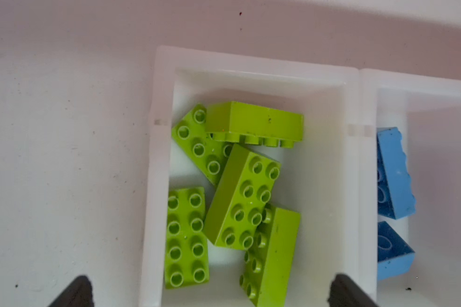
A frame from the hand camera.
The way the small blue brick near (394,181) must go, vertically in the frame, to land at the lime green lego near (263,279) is down.
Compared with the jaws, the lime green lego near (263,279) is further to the right in the image.
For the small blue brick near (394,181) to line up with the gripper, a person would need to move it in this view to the left.
